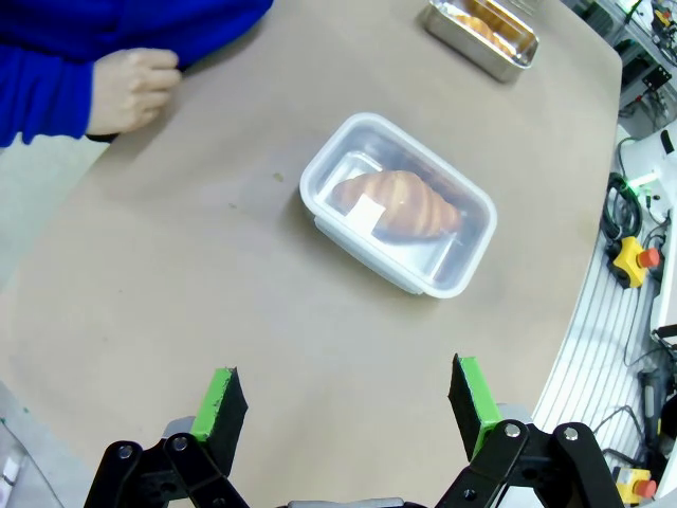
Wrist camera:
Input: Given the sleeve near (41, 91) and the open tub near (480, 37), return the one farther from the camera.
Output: The open tub
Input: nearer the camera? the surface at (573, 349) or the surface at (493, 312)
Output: The surface at (493, 312)
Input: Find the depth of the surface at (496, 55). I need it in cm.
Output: Roughly 47.5 cm
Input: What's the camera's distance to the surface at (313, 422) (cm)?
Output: Roughly 35.7 cm
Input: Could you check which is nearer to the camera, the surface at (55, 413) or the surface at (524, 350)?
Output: The surface at (55, 413)
